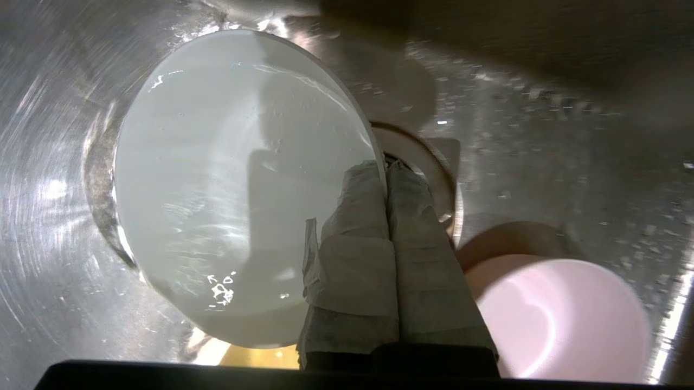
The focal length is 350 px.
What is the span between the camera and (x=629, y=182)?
0.239 m

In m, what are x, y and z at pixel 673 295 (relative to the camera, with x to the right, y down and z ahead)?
(0.231, 0.071, 0.246)

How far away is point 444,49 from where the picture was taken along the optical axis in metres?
0.216

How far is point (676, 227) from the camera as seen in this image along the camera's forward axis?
0.242m

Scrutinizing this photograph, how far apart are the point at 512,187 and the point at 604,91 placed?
87 mm

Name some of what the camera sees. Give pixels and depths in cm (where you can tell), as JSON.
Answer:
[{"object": "white bowl", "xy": [238, 178]}, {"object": "yellow bowl", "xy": [260, 358]}, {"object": "round drain strainer", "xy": [434, 162], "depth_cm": 22.7}, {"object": "pink bowl", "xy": [559, 320], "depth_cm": 24.4}]

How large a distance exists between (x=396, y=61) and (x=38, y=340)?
10.94 inches

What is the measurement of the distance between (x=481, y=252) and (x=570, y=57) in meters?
0.139

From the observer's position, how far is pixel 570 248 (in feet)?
0.794

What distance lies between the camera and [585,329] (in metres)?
0.233

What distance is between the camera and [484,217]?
0.236 metres

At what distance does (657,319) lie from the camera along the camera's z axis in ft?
0.806

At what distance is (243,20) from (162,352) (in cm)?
21.6

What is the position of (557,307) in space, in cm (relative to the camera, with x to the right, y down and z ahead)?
(14.6, 7.9, 24.3)

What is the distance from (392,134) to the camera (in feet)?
0.728
